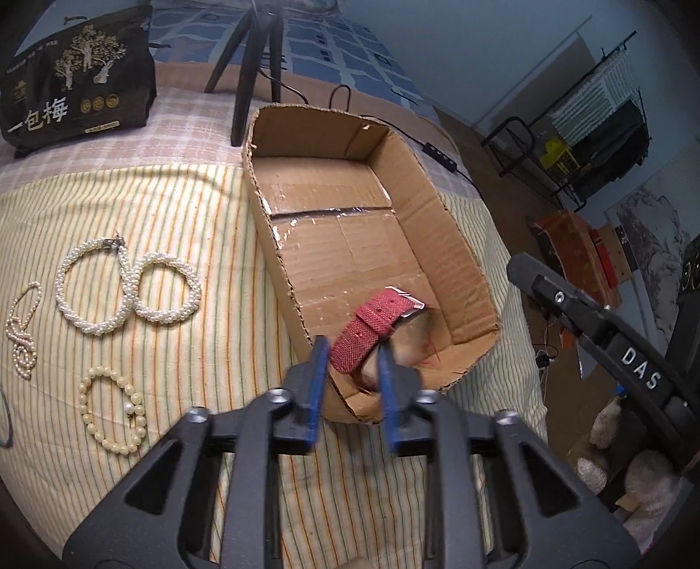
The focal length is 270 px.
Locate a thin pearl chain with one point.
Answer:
(22,337)

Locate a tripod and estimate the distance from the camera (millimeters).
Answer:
(258, 56), 196 millimeters

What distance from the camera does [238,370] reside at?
16.8 centimetres

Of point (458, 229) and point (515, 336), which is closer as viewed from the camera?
point (458, 229)

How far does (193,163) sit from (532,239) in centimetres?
172.1

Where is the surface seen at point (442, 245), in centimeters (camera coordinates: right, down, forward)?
(9.2, -3.1, 26.1)

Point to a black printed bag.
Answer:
(74, 75)

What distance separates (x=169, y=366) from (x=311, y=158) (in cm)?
24.7

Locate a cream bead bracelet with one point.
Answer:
(114,412)

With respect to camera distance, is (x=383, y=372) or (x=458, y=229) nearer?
(x=383, y=372)

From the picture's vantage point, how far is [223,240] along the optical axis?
0.658 ft

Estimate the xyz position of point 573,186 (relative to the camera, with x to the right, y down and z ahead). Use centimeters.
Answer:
(208.1, -83.8, 177.9)

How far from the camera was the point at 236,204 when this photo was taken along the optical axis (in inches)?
8.59

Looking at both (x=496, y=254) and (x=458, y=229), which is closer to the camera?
(x=458, y=229)

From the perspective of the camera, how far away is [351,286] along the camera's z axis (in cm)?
23.4

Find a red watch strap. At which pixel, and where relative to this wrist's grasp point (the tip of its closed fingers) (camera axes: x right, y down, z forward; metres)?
(372, 327), offset (0.009, -0.013, -0.020)

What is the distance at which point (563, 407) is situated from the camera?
3.016 feet

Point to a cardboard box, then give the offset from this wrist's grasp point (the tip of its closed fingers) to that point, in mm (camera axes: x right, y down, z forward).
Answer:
(441, 206), offset (91, -105, 125)

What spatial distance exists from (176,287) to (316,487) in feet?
0.59

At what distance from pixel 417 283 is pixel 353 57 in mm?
704

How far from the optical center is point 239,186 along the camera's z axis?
228 mm

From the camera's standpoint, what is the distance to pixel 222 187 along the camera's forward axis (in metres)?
0.22

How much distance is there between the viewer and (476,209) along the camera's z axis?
398mm
